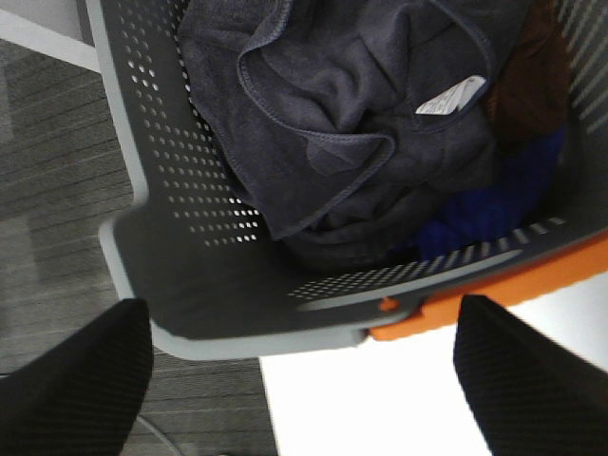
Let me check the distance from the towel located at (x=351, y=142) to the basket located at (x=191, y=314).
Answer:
13.7 cm
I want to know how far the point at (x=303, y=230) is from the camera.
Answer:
35.2 cm
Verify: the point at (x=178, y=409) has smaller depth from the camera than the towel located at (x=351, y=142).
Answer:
no
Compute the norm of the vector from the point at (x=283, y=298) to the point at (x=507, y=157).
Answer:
16.9 cm
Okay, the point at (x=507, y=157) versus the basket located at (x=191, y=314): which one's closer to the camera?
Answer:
the basket located at (x=191, y=314)
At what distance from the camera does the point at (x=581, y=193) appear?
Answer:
28.9 cm
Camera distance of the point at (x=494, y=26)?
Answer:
26.2 cm
